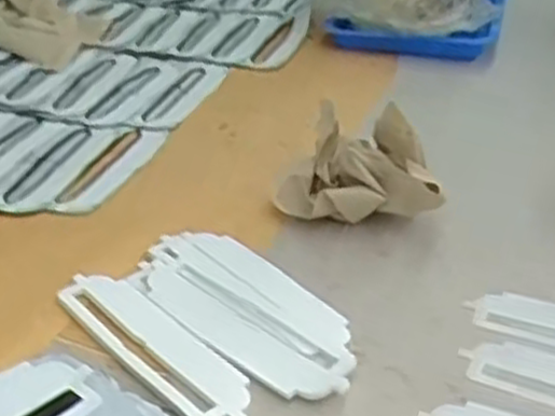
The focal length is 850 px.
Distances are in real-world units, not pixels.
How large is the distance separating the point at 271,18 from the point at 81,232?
50.5cm

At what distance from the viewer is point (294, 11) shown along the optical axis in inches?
44.93

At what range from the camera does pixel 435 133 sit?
3.598ft

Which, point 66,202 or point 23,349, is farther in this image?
point 66,202

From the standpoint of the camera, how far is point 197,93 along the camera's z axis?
940mm

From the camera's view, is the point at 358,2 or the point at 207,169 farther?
the point at 358,2

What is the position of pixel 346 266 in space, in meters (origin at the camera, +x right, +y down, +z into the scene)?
(0.053, 0.045, 0.656)

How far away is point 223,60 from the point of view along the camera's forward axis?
1.022 metres

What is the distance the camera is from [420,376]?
0.550 meters

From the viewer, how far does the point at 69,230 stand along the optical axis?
27.70 inches

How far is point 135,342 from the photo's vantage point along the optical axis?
572mm

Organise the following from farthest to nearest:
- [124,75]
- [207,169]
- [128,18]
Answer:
[128,18], [124,75], [207,169]

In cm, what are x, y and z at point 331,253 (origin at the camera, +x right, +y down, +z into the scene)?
(4.2, 3.6, 67.0)

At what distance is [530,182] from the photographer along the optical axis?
116.8cm

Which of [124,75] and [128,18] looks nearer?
[124,75]

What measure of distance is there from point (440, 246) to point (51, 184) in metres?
0.343

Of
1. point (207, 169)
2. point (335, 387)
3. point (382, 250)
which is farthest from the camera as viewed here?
point (207, 169)

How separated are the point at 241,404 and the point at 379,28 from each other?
0.615 metres

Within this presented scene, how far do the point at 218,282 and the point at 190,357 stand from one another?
0.075 metres

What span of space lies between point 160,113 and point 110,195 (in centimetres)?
17.7

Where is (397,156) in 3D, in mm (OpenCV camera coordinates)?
(97, -41, 694)

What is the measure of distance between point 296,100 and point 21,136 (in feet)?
0.934

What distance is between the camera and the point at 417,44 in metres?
0.989
